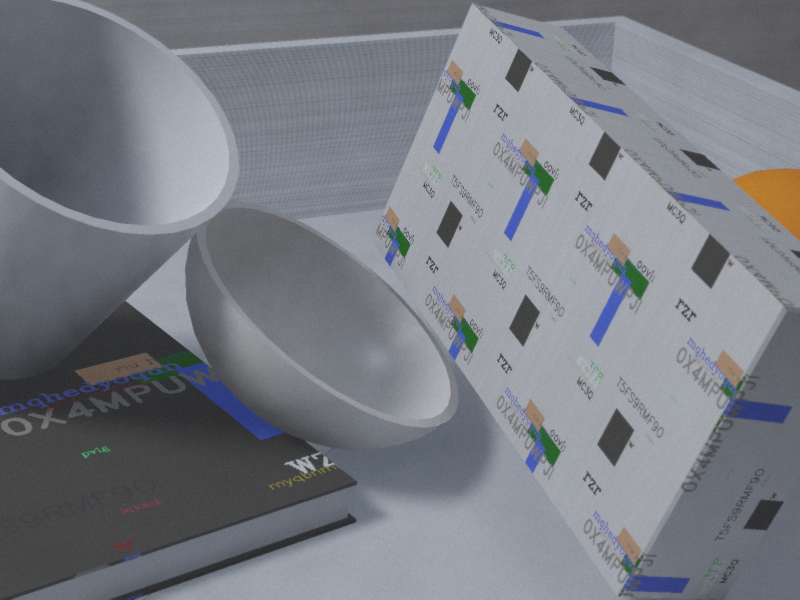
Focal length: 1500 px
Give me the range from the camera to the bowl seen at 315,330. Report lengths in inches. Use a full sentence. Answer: The image puts the bowl seen at 315,330 at a depth of 18 inches.
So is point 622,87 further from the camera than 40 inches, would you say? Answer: No
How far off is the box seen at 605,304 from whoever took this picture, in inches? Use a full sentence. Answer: The camera's distance to the box seen at 605,304 comes out to 15 inches.
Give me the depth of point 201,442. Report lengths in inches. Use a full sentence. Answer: Looking through the camera, point 201,442 is about 16 inches away.
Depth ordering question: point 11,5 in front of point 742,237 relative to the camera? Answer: No
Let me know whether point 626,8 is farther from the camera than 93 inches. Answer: No
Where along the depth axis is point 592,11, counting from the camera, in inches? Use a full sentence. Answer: From the viewpoint of this photo, point 592,11 is 39 inches away.
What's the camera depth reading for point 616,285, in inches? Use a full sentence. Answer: Point 616,285 lies at roughly 15 inches from the camera.
